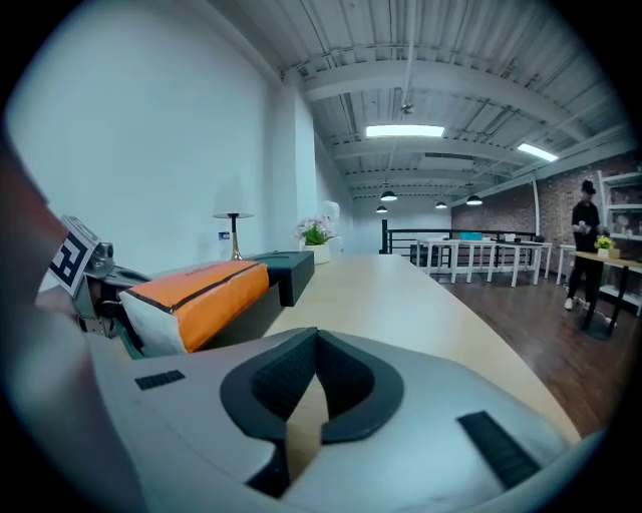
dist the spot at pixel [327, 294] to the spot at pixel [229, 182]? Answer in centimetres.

51.4

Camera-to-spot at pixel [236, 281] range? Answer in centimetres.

12.9

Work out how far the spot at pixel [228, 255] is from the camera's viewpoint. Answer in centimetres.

77.2

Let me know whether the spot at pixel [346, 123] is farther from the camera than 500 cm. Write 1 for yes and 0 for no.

0

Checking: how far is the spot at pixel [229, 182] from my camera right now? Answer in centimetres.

47.3

